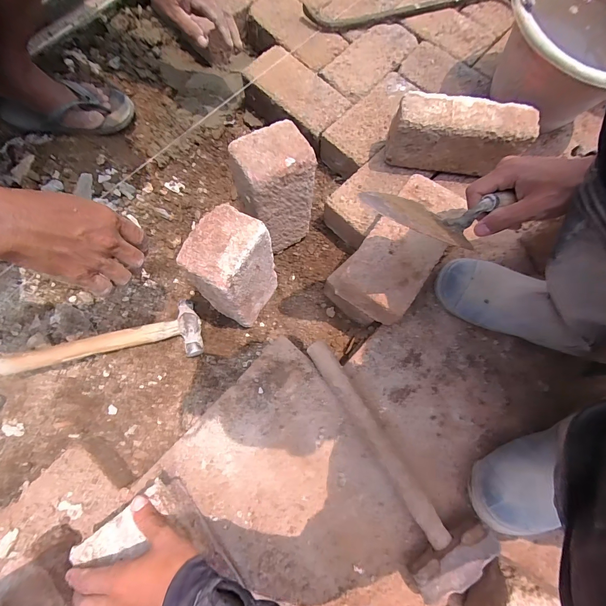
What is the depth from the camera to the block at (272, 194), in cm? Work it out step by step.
Edge pixels: (256, 130), (300, 241)
True size across the view: about 19.8 cm
Size in the image = sqrt((300 - 256)^2 + (241 - 130)^2) = 119 px
Focal length: about 320 px
Distance from the camera = focal length * true size / size in the image = 320 * 19.8 / 119 = 53.2 cm
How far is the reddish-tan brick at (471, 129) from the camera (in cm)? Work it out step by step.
Edge pixels: (392, 119), (538, 136)
True size across the view: about 24.7 cm
Size in the image = sqrt((538 - 392)^2 + (136 - 119)^2) = 147 px
Distance from the camera = focal length * true size / size in the image = 320 * 24.7 / 147 = 53.8 cm
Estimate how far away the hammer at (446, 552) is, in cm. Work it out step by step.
Edge pixels: (318, 340), (443, 605)
True size across the view: about 40.6 cm
Size in the image = sqrt((443 - 318)^2 + (605 - 340)^2) = 293 px
Distance from the camera = focal length * true size / size in the image = 320 * 40.6 / 293 = 44.3 cm
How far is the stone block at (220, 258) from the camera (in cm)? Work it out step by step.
Edge pixels: (189, 233), (276, 289)
True size across the view: about 15.5 cm
Size in the image = sqrt((276 - 189)^2 + (289 - 233)^2) = 103 px
Distance from the camera = focal length * true size / size in the image = 320 * 15.5 / 103 = 48.2 cm
